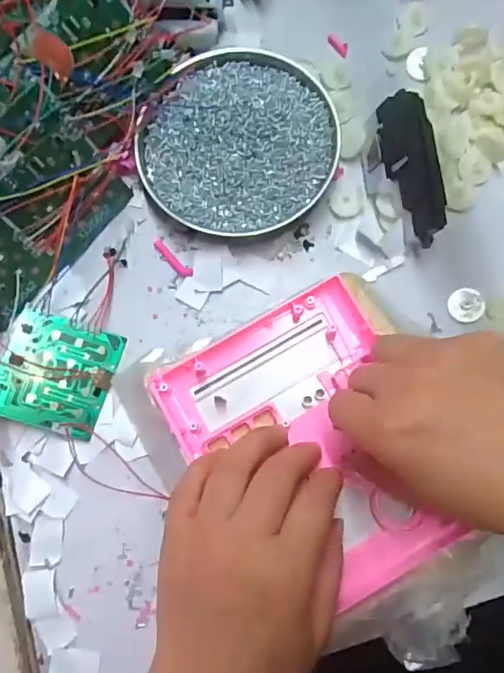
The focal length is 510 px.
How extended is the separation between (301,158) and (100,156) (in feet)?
0.44

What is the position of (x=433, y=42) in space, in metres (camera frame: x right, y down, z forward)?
(0.135, -0.218, 0.377)

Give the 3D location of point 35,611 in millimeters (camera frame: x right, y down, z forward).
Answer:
(-135, 171, 316)

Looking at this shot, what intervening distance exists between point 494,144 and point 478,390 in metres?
0.22

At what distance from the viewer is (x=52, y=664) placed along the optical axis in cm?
30.8

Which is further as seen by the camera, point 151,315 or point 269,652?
point 151,315

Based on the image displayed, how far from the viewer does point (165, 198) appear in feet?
1.14

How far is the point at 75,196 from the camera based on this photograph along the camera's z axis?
0.33 metres

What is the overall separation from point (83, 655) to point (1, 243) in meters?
0.26

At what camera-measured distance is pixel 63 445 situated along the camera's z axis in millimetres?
332

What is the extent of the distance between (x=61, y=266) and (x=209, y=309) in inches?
4.15

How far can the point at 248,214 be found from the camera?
34.7 centimetres

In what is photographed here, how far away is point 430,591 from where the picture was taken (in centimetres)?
27.7

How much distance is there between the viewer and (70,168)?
1.071 feet

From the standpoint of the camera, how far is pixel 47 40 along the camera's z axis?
282 mm

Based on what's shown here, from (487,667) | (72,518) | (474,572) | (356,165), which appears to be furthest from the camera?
(487,667)

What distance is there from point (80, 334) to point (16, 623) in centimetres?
17.8

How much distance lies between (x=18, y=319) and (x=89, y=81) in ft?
0.52

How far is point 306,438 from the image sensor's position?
0.987 ft

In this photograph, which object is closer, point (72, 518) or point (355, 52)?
point (72, 518)

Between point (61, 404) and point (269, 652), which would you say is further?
point (61, 404)

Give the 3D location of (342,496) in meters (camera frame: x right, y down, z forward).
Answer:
(0.053, 0.094, 0.297)

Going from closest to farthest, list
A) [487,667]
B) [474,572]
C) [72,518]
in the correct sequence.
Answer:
1. [474,572]
2. [72,518]
3. [487,667]
